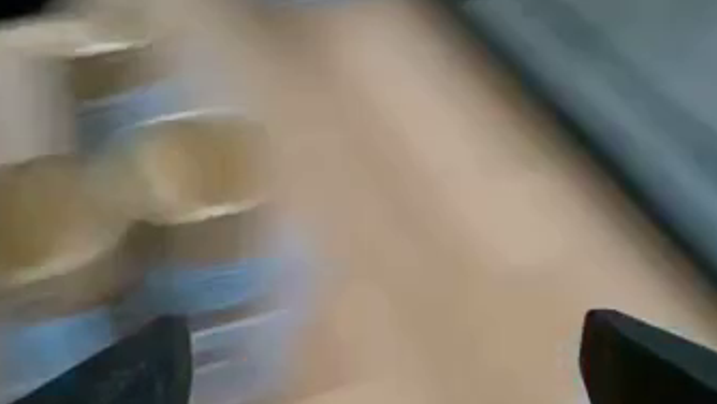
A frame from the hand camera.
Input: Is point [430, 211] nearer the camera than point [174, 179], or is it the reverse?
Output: Point [174, 179]
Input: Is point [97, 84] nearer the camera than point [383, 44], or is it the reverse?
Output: Point [97, 84]
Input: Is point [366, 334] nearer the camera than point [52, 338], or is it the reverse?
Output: Point [52, 338]
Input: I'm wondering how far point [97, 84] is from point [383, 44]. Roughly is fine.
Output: 0.29 m
